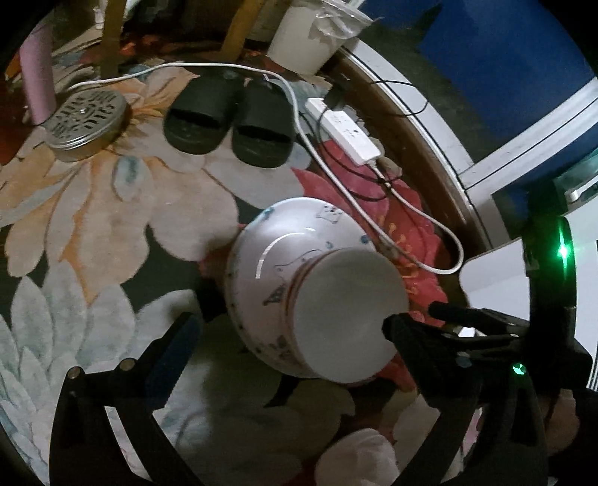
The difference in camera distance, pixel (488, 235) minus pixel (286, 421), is two hundred twenty-seven millimetres.
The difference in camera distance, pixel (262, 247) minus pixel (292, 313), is seventy-three millimetres.
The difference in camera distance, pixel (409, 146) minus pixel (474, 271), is one hundred sixty-six millimetres.
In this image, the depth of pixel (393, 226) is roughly four hundred thirteen millimetres.
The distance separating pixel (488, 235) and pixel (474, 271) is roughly two hundred one millimetres.
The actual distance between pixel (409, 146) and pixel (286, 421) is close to six hundred twelve millimetres.
